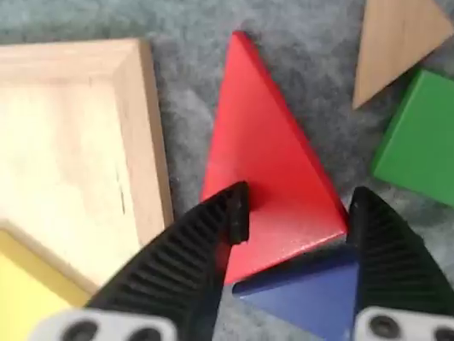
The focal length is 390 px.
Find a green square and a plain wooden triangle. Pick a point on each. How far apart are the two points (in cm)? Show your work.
Green square: at (448, 140), depth ≈ 11.6 cm
Plain wooden triangle: at (397, 16), depth ≈ 11.1 cm
Difference in the image plane ≈ 3.9 cm
Depth difference = 11.6 − 11.1 = 0.5 cm
Straight-line distance = √(difference in the image plane² + depth difference²) = √(3.9² + 0.5²) = 3.9 cm
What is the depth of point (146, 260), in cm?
9.2
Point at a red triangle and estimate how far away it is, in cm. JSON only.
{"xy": [260, 161], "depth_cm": 12.8}
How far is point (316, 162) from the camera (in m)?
0.124
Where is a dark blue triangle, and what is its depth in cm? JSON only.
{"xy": [311, 298], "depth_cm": 13.5}
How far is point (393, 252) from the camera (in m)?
0.096
